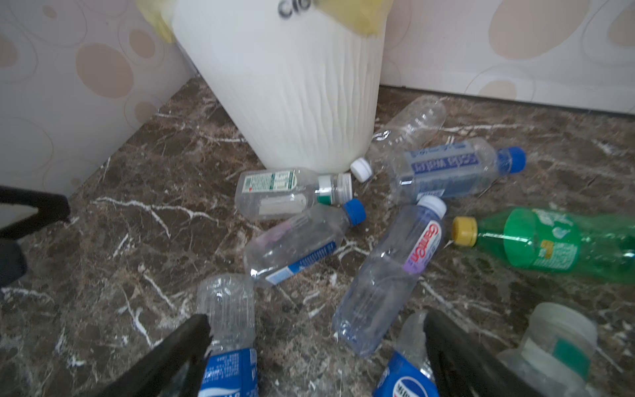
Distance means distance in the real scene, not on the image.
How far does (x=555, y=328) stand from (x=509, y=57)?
37.8cm

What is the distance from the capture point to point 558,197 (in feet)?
0.927

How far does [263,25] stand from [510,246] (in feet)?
0.974

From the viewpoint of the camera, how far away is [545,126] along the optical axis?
13.26 inches

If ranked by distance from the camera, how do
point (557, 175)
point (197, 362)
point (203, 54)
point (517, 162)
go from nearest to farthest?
point (197, 362) → point (203, 54) → point (517, 162) → point (557, 175)

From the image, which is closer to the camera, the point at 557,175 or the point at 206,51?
the point at 206,51

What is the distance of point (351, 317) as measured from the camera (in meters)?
0.217

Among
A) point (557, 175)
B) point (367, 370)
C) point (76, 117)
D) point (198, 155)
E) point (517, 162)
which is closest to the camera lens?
point (367, 370)

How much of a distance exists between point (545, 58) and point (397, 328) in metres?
0.440

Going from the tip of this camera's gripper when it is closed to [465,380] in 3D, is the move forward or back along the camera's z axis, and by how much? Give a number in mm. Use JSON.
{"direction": "back", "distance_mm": 25}

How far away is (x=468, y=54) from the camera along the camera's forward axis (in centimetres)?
38.4

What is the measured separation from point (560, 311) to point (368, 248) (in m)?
0.182

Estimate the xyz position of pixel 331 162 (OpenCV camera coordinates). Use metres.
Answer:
(0.022, -0.046, 0.327)

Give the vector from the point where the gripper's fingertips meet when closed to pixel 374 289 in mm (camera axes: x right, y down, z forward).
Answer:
(59, 37, 129)

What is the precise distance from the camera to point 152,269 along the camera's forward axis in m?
0.342

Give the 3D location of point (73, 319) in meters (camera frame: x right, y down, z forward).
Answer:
(-0.359, 0.169, 0.326)

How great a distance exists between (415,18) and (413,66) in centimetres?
7.6

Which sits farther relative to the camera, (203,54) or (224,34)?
(203,54)

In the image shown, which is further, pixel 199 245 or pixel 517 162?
pixel 199 245

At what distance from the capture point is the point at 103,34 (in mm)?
497

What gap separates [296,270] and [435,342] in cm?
20.5

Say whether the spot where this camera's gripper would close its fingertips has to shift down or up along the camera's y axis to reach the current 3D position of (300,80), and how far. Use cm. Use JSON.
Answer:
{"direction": "up", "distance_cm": 15.4}

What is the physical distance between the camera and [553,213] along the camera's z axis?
8.61 inches

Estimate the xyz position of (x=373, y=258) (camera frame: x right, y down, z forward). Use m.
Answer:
(0.062, 0.064, 0.243)

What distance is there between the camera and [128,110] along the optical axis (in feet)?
1.873

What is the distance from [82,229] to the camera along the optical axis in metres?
0.414

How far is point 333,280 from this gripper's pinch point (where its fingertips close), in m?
0.197
